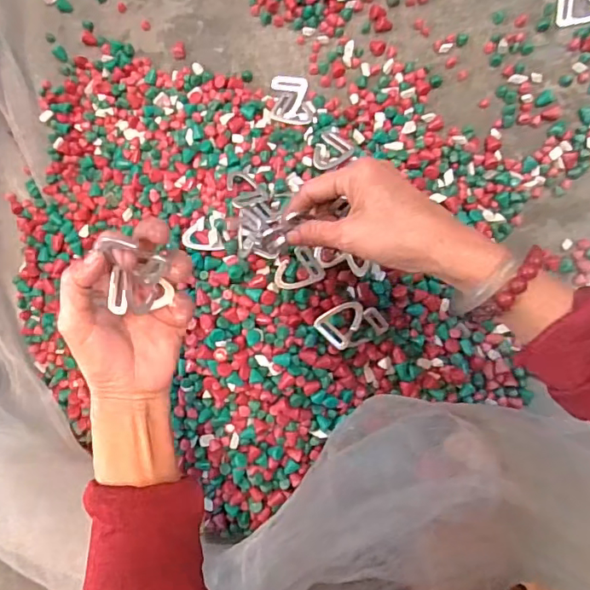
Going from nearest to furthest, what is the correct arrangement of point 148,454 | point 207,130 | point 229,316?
point 148,454 → point 229,316 → point 207,130

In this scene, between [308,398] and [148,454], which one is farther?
[308,398]

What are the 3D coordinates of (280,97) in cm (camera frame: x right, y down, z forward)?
(-1.6, -20.9, 52.7)

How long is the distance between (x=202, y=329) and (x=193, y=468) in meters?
0.15

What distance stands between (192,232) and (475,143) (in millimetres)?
297

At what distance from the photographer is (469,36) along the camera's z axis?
52.5 cm

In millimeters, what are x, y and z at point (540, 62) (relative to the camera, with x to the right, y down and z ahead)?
(243, -232, 516)

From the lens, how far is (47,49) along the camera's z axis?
537 millimetres

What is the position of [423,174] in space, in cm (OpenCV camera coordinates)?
(12.6, -12.0, 50.6)

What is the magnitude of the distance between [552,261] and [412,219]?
0.28 m

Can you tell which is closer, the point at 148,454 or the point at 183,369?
the point at 148,454

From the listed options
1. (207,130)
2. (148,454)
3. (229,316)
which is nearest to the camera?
(148,454)

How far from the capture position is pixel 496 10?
0.52m

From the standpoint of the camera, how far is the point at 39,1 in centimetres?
53.8

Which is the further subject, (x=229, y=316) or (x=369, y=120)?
(x=369, y=120)

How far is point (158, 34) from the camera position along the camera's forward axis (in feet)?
1.76

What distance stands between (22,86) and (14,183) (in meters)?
0.11

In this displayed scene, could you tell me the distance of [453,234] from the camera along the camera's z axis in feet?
1.02

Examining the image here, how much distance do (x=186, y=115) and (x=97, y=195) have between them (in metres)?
0.13

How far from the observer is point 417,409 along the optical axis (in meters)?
0.44

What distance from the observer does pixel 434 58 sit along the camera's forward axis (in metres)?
0.52

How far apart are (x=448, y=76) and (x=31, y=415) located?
0.57 m

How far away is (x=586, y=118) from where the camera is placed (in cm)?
51.5
